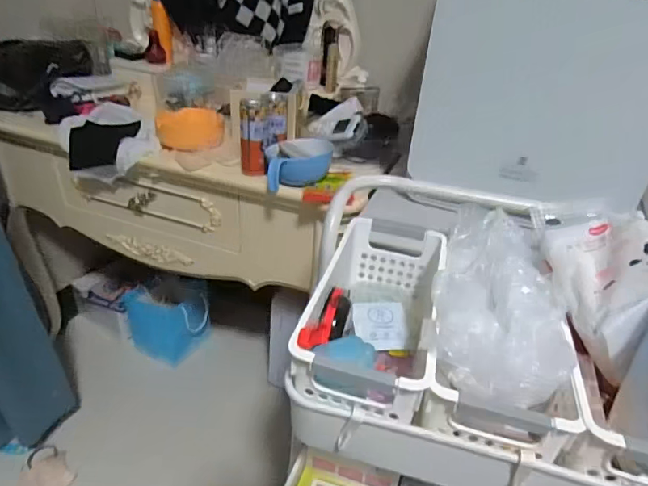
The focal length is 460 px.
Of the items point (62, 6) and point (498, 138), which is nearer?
point (498, 138)

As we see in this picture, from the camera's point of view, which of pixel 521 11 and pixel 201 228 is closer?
pixel 521 11

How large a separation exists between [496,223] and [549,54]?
248 millimetres

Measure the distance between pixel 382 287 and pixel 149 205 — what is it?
0.588m

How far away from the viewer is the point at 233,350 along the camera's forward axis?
1.459 meters

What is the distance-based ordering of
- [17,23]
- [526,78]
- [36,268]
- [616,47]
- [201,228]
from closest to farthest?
[616,47] → [526,78] → [201,228] → [17,23] → [36,268]

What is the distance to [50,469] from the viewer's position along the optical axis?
106.5 cm

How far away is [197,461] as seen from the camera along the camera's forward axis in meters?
1.304

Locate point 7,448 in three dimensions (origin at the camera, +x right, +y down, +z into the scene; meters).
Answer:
(-0.744, 0.484, 1.080)

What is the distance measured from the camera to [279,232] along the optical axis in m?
0.893

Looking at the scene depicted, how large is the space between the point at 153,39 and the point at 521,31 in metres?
0.916

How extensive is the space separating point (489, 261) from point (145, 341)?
1175 millimetres

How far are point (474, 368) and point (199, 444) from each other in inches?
44.96

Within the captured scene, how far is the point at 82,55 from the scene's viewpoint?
1.156 m

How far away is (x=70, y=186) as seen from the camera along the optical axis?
3.453 ft

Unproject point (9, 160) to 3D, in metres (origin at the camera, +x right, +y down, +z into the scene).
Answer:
(-0.771, -0.203, 1.123)

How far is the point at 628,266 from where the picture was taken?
0.435m

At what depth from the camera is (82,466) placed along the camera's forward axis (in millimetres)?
1084

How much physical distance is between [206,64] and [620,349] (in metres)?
1.055

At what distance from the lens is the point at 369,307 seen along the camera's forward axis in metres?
0.597

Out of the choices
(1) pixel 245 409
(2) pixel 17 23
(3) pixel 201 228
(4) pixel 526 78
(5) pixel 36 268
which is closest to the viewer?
(4) pixel 526 78

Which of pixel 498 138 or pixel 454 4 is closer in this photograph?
pixel 454 4

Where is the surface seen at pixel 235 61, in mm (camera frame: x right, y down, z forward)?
(-216, -444, 1122)
